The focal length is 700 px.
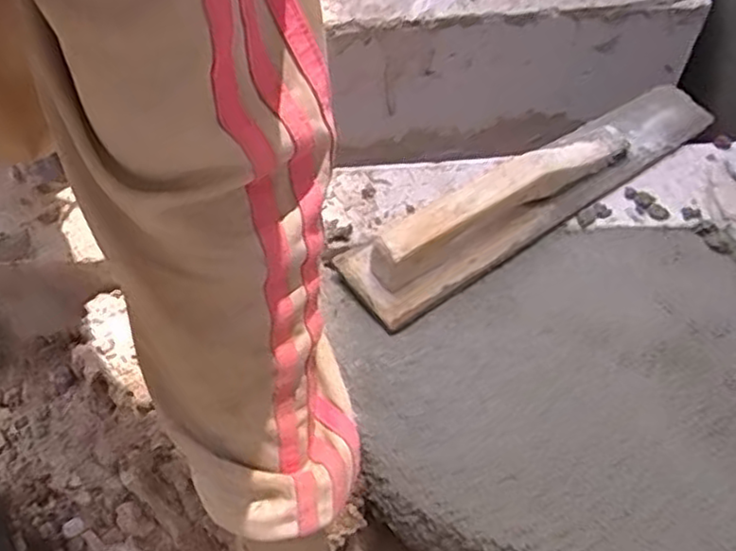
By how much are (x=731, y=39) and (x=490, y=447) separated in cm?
66.4

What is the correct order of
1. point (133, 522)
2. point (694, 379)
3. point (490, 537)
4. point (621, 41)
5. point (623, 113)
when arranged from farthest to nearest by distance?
1. point (621, 41)
2. point (623, 113)
3. point (133, 522)
4. point (694, 379)
5. point (490, 537)

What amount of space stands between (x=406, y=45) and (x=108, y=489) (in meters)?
0.577

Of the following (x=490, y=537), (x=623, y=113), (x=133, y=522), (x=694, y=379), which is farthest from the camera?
(x=623, y=113)

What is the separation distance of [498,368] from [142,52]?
1.295 ft

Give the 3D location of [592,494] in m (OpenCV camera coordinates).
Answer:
(0.153, 0.153, 0.503)

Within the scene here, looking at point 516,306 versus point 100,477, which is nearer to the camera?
point 516,306

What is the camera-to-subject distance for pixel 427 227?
0.555m

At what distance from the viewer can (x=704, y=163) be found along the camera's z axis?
69.8 cm

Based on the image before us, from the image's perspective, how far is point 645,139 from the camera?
690 millimetres

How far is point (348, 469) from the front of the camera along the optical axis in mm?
381

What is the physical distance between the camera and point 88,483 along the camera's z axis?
0.659m

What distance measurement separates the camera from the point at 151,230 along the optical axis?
28.7 cm

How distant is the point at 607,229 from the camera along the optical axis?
643 millimetres

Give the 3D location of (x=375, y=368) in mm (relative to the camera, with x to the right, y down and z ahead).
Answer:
(4, 73, 552)

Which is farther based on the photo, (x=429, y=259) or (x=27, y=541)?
(x=27, y=541)

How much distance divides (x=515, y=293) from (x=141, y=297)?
1.175 ft

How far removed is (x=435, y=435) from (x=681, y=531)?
0.562ft

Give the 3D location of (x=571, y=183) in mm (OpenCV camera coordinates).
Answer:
(172, -78, 630)

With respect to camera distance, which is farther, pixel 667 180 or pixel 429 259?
pixel 667 180

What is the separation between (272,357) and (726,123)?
86.2cm

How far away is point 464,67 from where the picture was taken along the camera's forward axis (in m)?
0.852

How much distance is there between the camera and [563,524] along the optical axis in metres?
0.491
